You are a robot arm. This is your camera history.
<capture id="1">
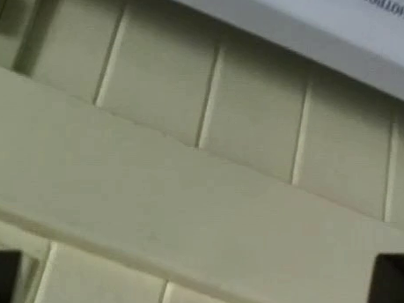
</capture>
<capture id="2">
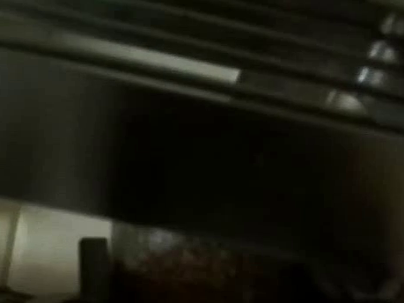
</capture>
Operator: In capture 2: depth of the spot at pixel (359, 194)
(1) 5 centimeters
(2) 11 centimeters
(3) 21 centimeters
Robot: (2) 11 centimeters
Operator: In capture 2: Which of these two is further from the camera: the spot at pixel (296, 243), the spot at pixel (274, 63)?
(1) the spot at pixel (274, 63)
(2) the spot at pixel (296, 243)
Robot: (1) the spot at pixel (274, 63)
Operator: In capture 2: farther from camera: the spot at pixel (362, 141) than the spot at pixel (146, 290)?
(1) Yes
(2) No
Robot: (2) No
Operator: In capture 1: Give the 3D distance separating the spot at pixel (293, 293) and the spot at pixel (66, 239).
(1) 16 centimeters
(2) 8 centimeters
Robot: (1) 16 centimeters
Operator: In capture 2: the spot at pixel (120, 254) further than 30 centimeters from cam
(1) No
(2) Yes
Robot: (1) No
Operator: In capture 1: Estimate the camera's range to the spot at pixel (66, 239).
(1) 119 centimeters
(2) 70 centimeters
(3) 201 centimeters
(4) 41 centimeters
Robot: (4) 41 centimeters
